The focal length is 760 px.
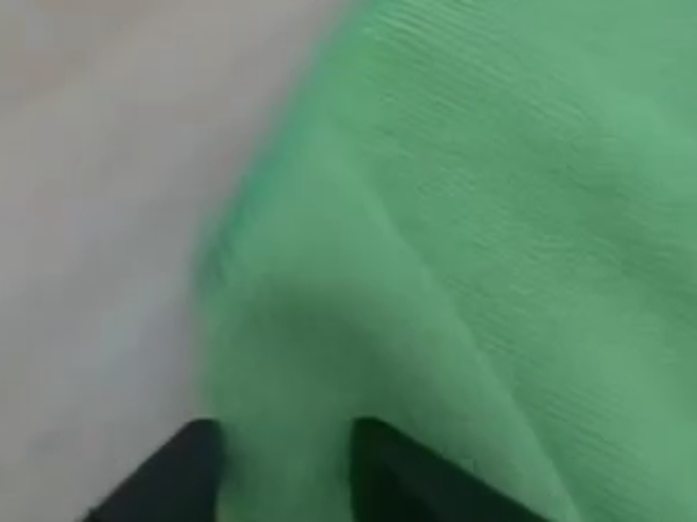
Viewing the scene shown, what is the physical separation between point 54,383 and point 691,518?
0.104 metres

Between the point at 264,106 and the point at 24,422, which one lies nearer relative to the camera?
the point at 24,422

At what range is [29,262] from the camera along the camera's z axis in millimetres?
121

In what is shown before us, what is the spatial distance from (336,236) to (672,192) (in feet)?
0.191

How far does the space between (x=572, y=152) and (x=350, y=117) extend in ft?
0.125

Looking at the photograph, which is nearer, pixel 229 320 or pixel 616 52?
pixel 229 320

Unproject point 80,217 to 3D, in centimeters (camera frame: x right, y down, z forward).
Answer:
(-4.6, -0.8, 12.5)

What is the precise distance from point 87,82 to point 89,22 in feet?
0.041

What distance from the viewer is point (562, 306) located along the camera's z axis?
0.435 feet

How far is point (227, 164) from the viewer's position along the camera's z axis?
133mm

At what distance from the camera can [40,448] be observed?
0.113 meters

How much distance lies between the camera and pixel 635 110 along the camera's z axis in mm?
145

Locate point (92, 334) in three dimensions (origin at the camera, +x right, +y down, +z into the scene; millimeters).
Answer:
(-42, 12, 120)

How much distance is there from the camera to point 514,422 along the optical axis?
0.409 ft

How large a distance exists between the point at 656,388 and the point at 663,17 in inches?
2.71

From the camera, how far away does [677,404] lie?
0.132 meters

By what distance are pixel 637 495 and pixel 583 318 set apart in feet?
0.096

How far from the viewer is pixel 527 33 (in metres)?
0.145

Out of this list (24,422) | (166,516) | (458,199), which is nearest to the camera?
(166,516)

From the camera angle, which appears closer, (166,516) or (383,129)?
(166,516)

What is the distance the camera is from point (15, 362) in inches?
4.57

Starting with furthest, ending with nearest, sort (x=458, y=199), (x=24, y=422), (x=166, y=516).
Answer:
(x=458, y=199) → (x=24, y=422) → (x=166, y=516)

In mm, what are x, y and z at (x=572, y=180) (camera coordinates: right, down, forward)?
(37, -13, 138)
